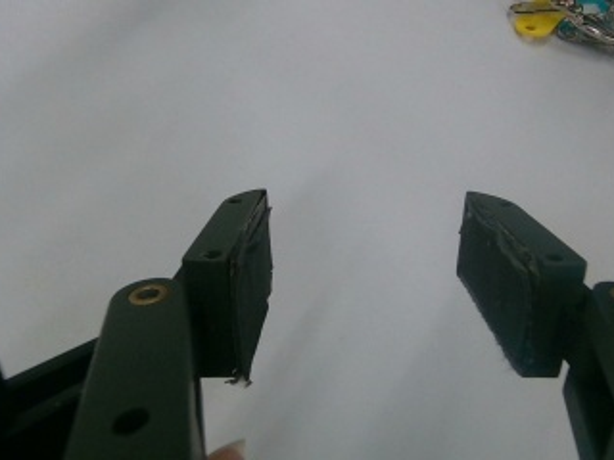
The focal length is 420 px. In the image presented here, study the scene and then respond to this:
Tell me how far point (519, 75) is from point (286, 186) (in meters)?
0.147

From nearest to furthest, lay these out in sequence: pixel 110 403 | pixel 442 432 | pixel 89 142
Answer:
pixel 110 403
pixel 442 432
pixel 89 142

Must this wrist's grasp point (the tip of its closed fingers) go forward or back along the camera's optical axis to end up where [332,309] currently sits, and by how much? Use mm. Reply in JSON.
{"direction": "forward", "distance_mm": 67}

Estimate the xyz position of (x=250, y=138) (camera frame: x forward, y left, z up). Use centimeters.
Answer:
(19.8, 2.6, 4.3)

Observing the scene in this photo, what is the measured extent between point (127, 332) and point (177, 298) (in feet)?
0.035

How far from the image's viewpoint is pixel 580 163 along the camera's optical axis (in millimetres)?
207

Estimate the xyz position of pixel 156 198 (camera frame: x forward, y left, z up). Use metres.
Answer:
(0.185, 0.064, 0.014)

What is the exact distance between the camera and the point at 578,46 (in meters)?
0.233

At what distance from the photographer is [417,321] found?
175 mm

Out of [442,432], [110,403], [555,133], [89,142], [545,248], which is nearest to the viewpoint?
[110,403]

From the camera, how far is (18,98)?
0.196 m

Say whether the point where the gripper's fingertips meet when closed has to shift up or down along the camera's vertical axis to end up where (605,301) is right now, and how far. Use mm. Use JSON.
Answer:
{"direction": "down", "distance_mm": 17}

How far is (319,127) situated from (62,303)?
0.434 feet

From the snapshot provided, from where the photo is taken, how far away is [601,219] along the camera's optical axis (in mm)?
197

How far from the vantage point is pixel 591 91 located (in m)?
0.224

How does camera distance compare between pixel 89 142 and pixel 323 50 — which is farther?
pixel 323 50

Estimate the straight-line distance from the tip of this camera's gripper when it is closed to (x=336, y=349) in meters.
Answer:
0.082

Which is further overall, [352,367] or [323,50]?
[323,50]

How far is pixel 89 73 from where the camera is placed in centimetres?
20.3

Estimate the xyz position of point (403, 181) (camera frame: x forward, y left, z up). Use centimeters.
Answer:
(19.6, -4.7, 2.3)

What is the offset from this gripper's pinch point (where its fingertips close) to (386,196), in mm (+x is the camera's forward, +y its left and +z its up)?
(86, -24, 11)

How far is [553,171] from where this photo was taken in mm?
204

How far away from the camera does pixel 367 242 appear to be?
0.606ft

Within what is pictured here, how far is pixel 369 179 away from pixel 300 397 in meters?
0.100

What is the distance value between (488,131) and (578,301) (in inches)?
6.22

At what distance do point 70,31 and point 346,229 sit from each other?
6.50 inches

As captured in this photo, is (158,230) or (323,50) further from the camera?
(323,50)
